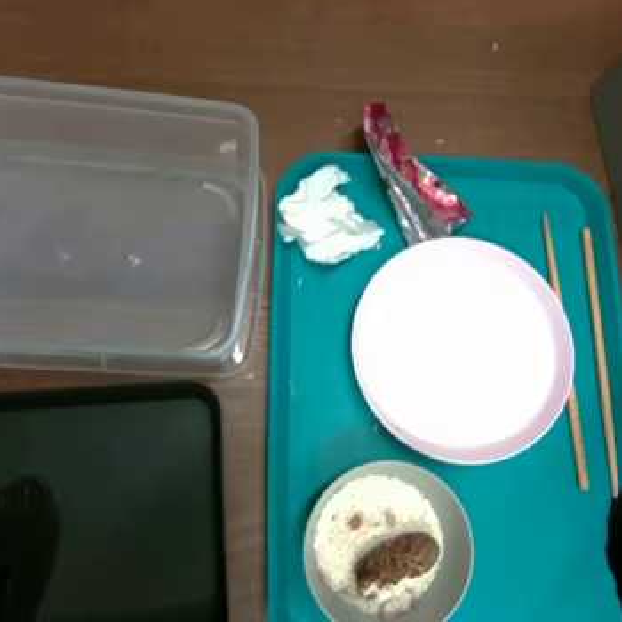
To center the gripper on the teal tray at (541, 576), go left or right?
Right.
Forward gap along the gripper's pointing direction between gripper tips and the teal tray, in meters?
Approximately 0.240 m.
Which direction along the image's vertical axis must the gripper shift to point at the teal tray?
Down.
